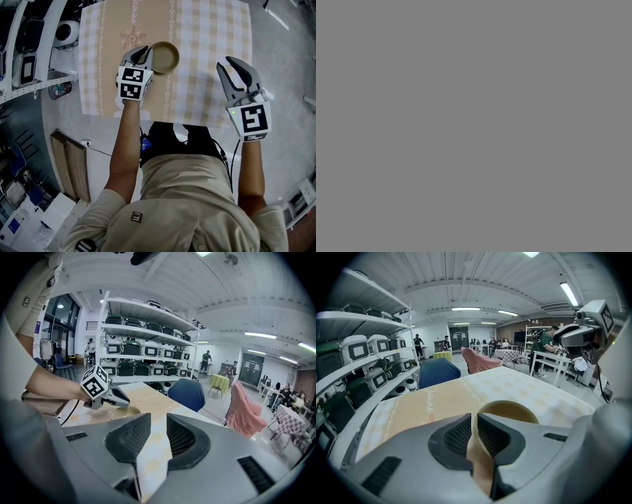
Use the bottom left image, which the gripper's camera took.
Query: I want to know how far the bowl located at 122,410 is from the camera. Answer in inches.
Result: 11.5 in
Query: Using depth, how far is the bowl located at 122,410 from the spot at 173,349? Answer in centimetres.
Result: 142.4 cm
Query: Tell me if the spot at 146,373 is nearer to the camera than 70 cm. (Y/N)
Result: N
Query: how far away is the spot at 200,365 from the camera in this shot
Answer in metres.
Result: 4.906 m
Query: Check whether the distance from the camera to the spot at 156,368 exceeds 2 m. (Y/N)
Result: N
